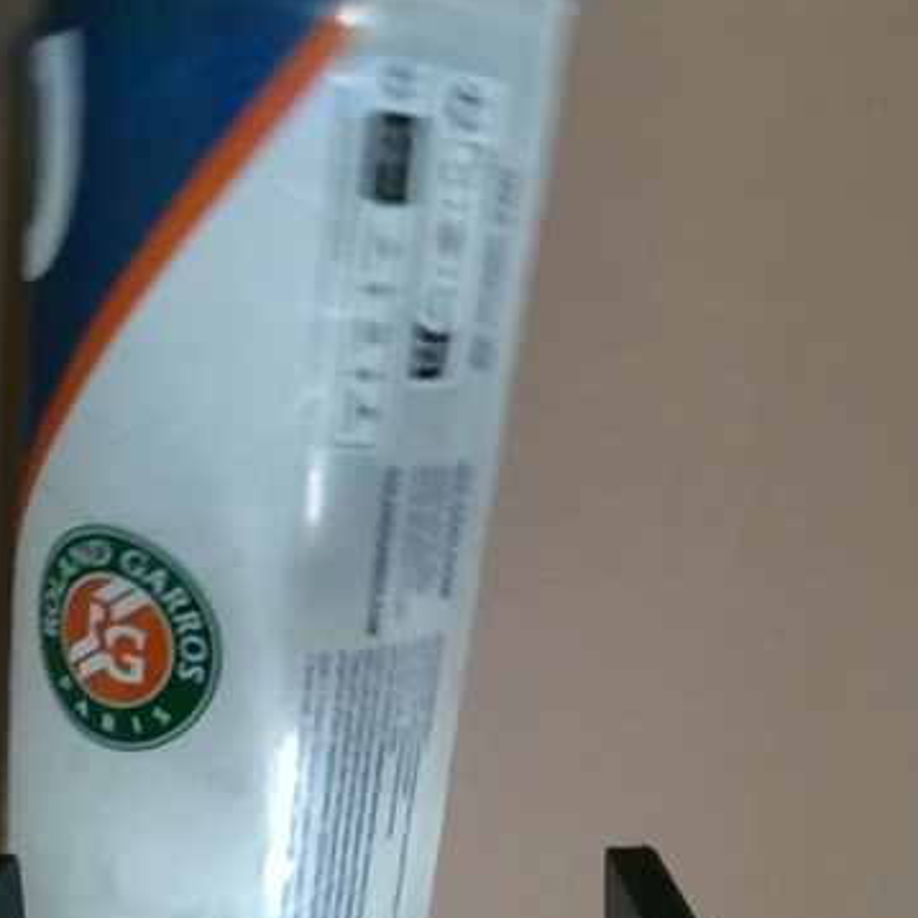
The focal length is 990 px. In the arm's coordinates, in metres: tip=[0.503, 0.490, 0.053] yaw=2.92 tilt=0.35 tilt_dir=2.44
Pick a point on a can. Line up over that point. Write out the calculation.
Can: at (300, 90)
Going straight down, the gripper lands at: (316, 870)
Offset right in the image ≈ 0.002 m
Offset up in the image ≈ 0.120 m
Image right, in the arm's axes = (cos(yaw), sin(yaw)) = (cos(2.92), sin(2.92)) = (-0.976, 0.220)
Image up, in the arm's axes = (-sin(yaw), cos(yaw)) = (-0.220, -0.976)
Move = offset right × image right + offset up × image up = 0.002 × (-0.976, 0.220) + 0.120 × (-0.220, -0.976) = (-0.028, -0.117) m
New position = tip + move = (0.503, 0.490) + (-0.028, -0.117) = (0.475, 0.373) m
Distance to move = √((-0.028)² + (-0.117)²) = 0.120 m
Lined up before moving (within 0.02 m)? 0.120 ≥ 0.02, so no
